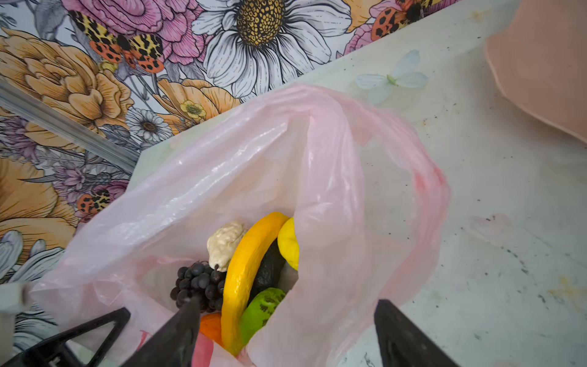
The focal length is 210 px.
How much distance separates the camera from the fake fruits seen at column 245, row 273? 9 inches.
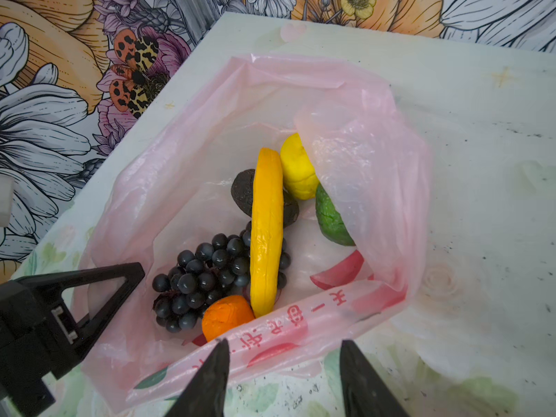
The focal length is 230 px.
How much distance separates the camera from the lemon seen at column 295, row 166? 10 inches.
